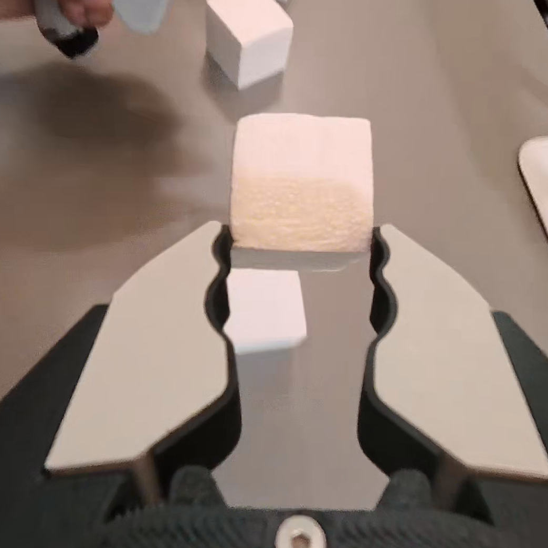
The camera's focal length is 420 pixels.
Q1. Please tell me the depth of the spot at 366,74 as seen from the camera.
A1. 374 mm

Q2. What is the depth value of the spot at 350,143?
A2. 144 mm

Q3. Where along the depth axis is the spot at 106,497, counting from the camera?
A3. 62 mm

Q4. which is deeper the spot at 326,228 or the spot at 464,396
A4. The spot at 326,228

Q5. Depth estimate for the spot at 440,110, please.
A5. 373 mm

